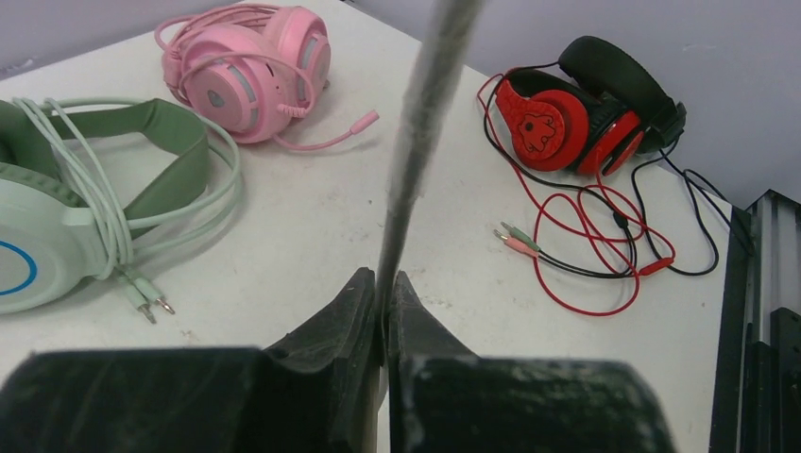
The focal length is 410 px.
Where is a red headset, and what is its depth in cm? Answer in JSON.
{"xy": [596, 122], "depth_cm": 42.3}
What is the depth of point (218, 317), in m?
0.298
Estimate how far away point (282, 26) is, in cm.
36.8
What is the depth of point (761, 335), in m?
0.388
